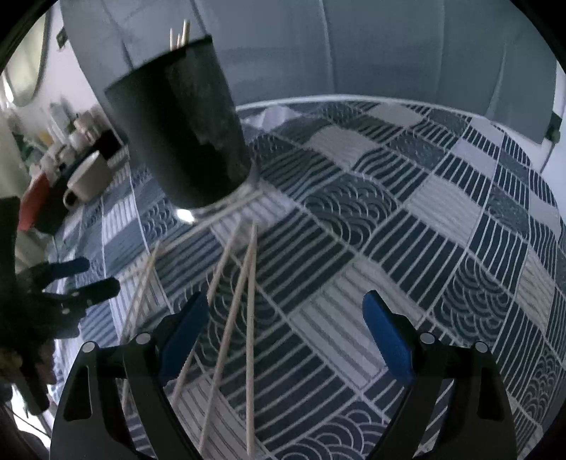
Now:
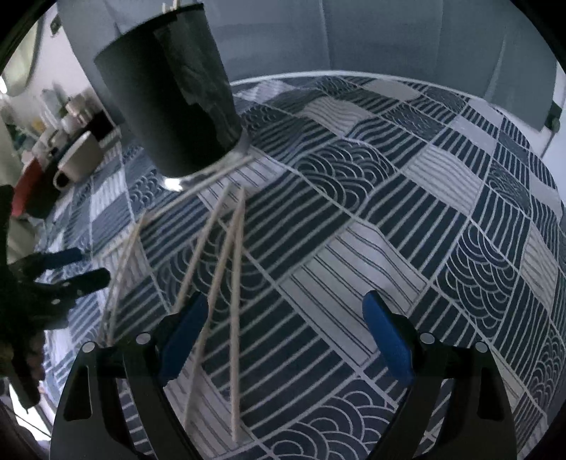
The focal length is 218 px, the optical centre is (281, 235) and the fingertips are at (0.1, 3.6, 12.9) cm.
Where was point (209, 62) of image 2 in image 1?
[219, 98]
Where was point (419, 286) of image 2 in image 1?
[415, 317]
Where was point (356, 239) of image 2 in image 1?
[360, 276]
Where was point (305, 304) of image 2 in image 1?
[313, 336]
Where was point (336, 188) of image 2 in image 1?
[342, 226]
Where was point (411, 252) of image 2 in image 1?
[410, 286]
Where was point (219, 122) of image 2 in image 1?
[230, 159]
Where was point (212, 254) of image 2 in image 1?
[227, 289]
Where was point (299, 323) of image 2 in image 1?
[307, 353]
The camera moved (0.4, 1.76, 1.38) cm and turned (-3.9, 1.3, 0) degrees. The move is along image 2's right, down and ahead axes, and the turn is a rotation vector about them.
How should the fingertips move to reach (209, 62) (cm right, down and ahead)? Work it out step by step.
Match in image 1: (219, 98)
Lens distortion: too large to triangulate
Depth ≈ 12.9 cm
Right of the camera ≈ -5.9 cm
Down from the camera ≈ -14.3 cm
From the fingertips = (right, down, depth) - fingertips = (-5.9, -14.3, 12.9) - (0.1, 3.6, 12.9) = (-6.0, -17.9, 0.0) cm
Would closing now pinch that exact spot? no
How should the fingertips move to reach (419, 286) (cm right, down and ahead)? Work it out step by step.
Match in image 1: (415, 317)
Lens distortion: too large to triangulate
Depth ≈ 11.9 cm
Right of the camera ≈ 9.0 cm
Down from the camera ≈ 3.3 cm
From the fingertips = (right, down, depth) - fingertips = (9.0, 3.3, 11.9) - (0.1, 3.6, 12.9) = (8.9, -0.3, -1.0) cm
Would closing now pinch that exact spot? no
